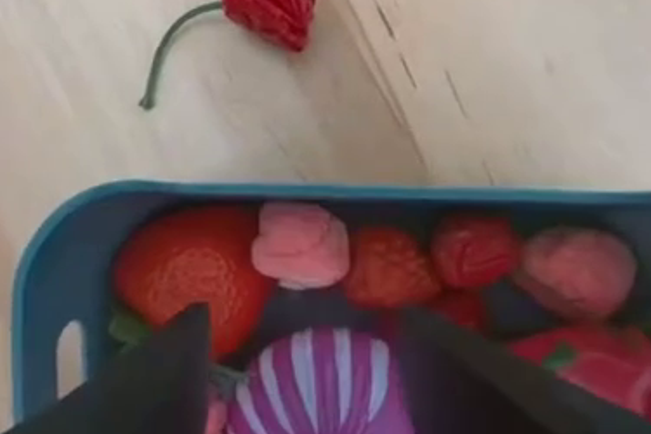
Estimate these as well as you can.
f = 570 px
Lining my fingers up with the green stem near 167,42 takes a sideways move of 3.8 centimetres left.
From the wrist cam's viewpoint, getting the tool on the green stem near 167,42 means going up.
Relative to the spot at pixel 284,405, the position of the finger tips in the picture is higher.
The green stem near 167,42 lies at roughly 16.5 centimetres from the camera.
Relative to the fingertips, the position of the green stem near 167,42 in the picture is higher.
